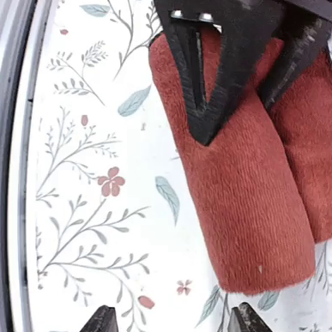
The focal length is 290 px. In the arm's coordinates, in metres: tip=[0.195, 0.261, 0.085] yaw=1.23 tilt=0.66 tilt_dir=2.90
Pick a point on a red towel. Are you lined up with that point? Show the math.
Red towel: at (254, 196)
Spot straight below the gripper: (183, 281)
Error right in the image ≈ 0.034 m
Error up in the image ≈ 0.044 m
Image right, in the arm's axes = (cos(yaw), sin(yaw)) = (cos(1.23), sin(1.23)) = (0.334, 0.942)
Image up, in the arm's axes = (-sin(yaw), cos(yaw)) = (-0.942, 0.334)
Move = error right × image right + error up × image up = 0.034 × (0.334, 0.942) + 0.044 × (-0.942, 0.334) = (-0.030, 0.047) m
New position = tip + move = (0.195, 0.261) + (-0.030, 0.047) = (0.165, 0.308) m
Length of the move = √((-0.030)² + 0.047²) = 0.056 m
Lined up (within 0.02 m)? 0.056 ≥ 0.02, so no
